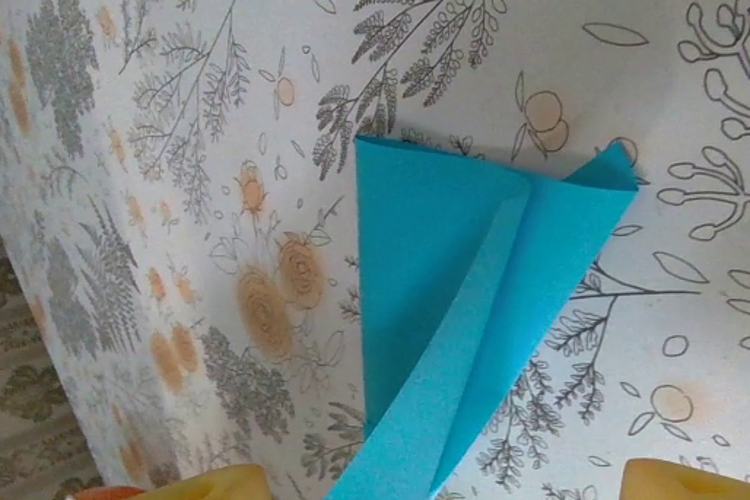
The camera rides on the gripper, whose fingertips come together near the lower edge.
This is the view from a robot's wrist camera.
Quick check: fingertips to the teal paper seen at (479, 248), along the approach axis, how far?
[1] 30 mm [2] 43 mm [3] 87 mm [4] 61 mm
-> 4
